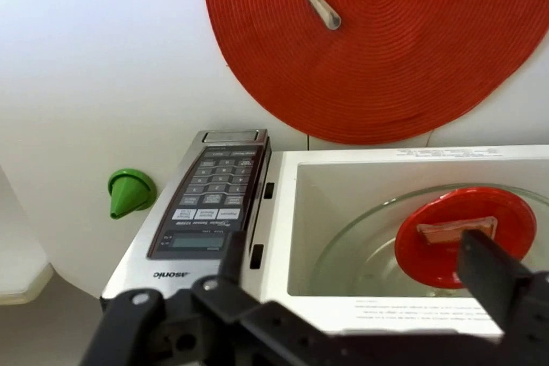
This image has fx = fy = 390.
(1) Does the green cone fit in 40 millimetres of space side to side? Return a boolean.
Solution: False
